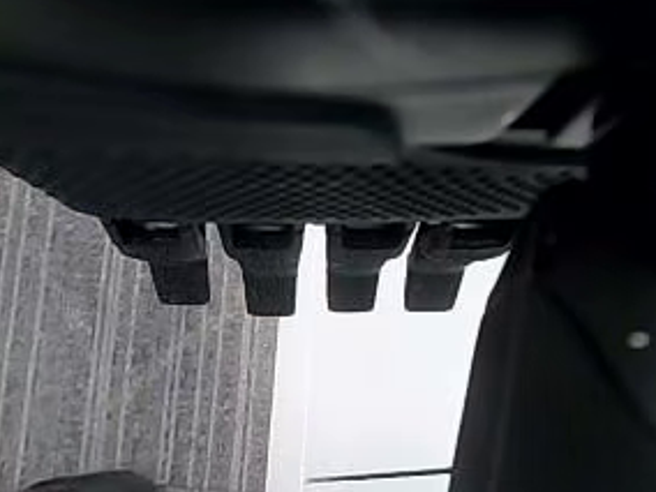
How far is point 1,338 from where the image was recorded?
58.5 centimetres

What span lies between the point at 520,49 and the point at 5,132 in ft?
0.141

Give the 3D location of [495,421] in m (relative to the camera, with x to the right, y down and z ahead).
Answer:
(0.014, 0.015, 0.057)

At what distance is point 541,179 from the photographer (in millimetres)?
68

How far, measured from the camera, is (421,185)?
0.073m

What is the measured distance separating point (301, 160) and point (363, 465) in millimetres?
418

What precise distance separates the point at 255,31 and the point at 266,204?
0.111 feet

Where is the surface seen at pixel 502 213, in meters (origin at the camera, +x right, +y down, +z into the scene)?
(0.019, -0.003, 0.079)

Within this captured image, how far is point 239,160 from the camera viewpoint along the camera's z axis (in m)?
0.070

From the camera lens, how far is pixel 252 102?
0.058 m

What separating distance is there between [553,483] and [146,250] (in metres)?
0.079

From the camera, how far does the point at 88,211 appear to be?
0.089 meters

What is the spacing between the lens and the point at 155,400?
62.0 centimetres

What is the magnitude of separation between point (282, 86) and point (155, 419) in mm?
604

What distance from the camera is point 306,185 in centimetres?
7.8

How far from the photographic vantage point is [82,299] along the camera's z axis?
0.623 meters

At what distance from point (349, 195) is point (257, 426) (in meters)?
0.604

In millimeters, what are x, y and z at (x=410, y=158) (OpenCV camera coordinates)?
(7, -7, 65)
